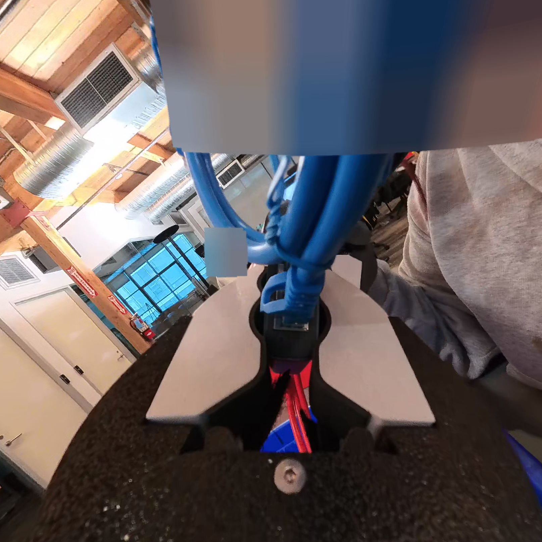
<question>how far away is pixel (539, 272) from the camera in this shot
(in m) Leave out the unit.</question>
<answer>0.193</answer>
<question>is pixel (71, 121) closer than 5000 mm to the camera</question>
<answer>yes</answer>
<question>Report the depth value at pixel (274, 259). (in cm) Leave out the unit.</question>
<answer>7.6</answer>
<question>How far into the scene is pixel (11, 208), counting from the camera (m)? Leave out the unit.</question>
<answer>3.399</answer>
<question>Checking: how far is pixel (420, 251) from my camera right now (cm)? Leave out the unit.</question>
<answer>34.6</answer>
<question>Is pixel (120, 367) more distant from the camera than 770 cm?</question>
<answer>no</answer>
